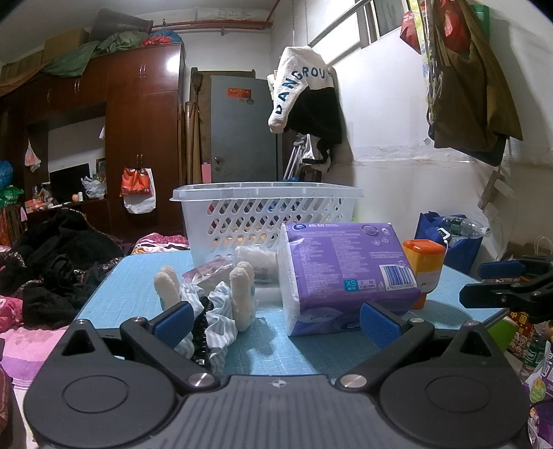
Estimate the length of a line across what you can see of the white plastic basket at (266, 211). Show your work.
Physical span: about 26.1 cm
Opposite edges: (186, 227), (362, 189)
Span in pixels = sqrt((362 - 186)^2 + (227 - 189)^2) = 180 px
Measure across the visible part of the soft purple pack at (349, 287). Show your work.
Physical span: about 10.1 cm
Opposite edges: (343, 223), (354, 327)
Span in pixels = sqrt((354 - 343)^2 + (327 - 223)^2) = 105 px
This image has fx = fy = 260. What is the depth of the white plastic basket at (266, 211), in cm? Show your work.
Depth = focal length * physical span / span in pixels = 260 * 26.1 / 180 = 37.7 cm
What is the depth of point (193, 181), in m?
2.622
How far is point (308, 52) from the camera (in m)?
1.284
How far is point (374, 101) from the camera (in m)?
1.123
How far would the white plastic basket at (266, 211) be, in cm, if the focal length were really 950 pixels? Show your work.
Depth = focal length * physical span / span in pixels = 950 * 26.1 / 180 = 137.8 cm
